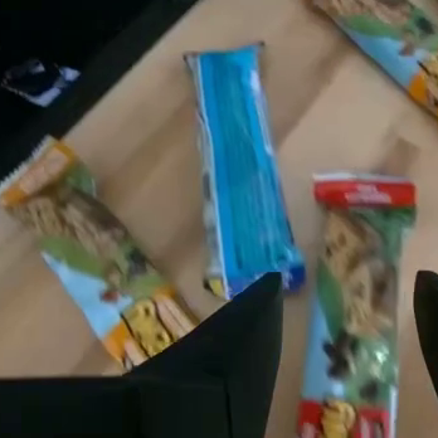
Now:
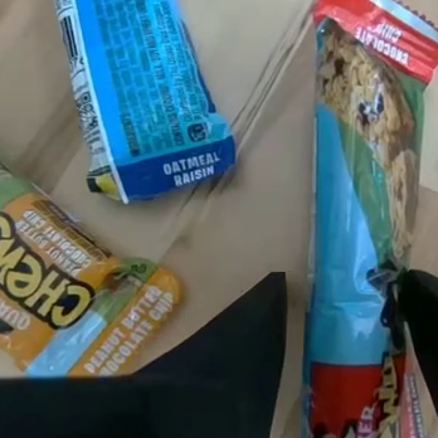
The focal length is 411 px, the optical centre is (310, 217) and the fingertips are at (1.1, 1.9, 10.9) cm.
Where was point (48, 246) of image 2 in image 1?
[177, 326]
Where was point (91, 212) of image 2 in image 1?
[202, 303]
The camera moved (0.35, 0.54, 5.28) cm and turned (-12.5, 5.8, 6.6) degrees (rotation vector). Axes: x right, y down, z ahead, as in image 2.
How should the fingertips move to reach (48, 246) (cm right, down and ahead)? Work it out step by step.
Match in image 1: (177, 326)
Lens distortion: small
With the camera's turn undone = (177, 326) rotated by (12.5, -5.8, -6.6) degrees = (144, 253)
Disparity in x = 144 - 48 = 96 px
Pixels from centre = 144 - 310 = -166 px
Depth = (focal length × move right - pixels from centre × move ahead) / disparity = (411 × 0.35 - (-166) × 5.28) / 96 = (143.85 - (-876.48)) / 96 = 1020.33 / 96 = 10.6 cm
Right of the camera = (x - centre x) × depth / focal length = (48 - 310) × 10.6 / 411 = -6.8 cm
Down from the camera = (y - centre y) × depth / focal length = (246 - 217) × 10.6 / 411 = 0.7 cm
From the fingertips = (right, down, depth) - fingertips = (-6.8, 0.7, 10.6) - (1.1, 1.9, 10.9) = (-7.9, -1.2, -0.3) cm
Between the fingers? no
